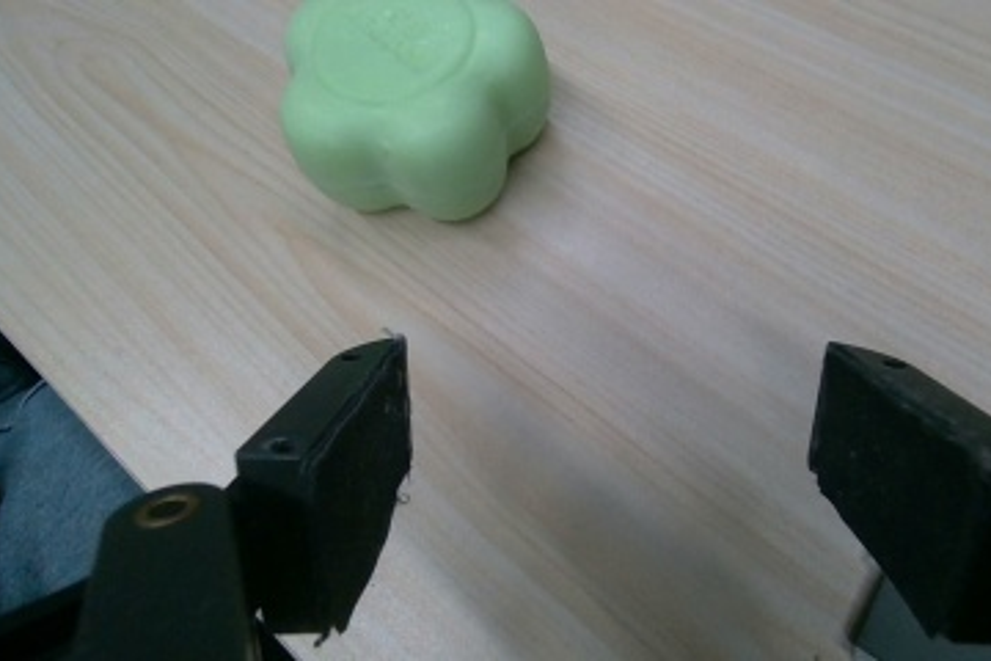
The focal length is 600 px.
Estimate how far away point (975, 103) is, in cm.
15.8
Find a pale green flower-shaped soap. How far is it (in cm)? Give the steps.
Position in the image: (417, 89)
Opposite edges: (282, 110), (546, 110)
Size in pixels = 546 - 282 = 264 px
Physical size ≈ 6.2 cm
Distance = focal length * physical size / size in pixels = 600 * 6.2 / 264 = 14.1 cm
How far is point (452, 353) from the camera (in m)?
0.146
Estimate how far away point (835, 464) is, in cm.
9.1
